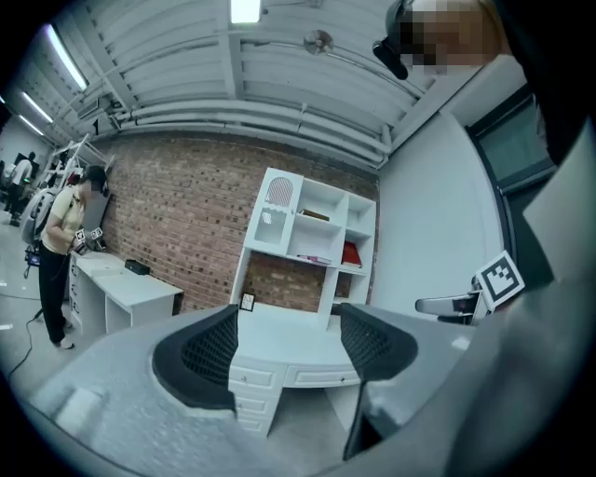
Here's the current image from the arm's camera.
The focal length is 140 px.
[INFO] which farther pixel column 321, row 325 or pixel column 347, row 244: Pixel column 347, row 244.
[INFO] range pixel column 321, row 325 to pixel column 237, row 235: 1.05 m.
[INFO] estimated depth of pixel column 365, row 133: 1.44 m.
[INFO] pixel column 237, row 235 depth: 1.24 m.
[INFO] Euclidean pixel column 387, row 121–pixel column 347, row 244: 1.51 m.
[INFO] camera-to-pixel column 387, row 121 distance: 1.18 m.
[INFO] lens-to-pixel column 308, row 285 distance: 1.27 m.
